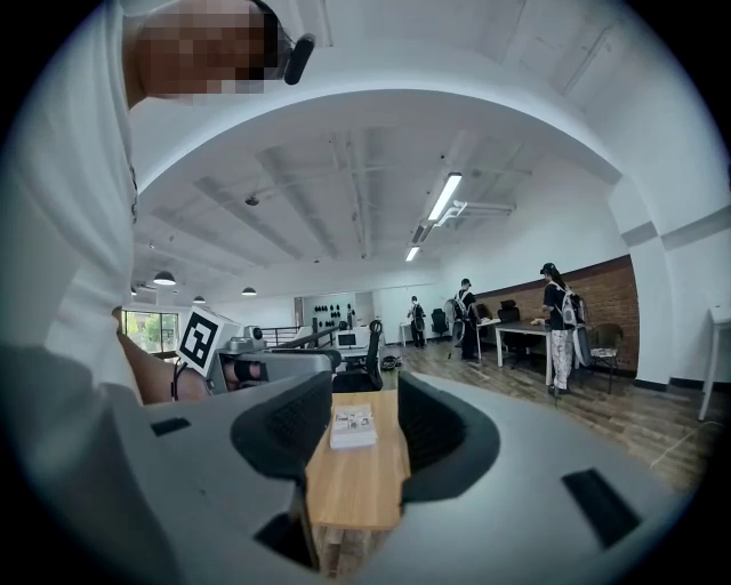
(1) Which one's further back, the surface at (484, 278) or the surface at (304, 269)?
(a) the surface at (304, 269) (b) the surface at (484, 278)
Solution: a
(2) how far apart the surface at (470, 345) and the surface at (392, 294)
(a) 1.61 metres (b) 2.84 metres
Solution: b
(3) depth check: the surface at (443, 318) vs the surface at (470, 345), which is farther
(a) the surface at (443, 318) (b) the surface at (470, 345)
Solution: a
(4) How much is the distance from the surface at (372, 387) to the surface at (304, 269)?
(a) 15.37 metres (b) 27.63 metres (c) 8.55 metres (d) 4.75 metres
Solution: d
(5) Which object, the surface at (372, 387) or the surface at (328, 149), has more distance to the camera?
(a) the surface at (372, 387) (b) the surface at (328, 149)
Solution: b
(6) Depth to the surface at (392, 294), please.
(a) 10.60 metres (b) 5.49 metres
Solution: b
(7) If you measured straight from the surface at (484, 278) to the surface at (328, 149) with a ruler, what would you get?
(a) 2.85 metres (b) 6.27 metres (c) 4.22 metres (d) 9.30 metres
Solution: c
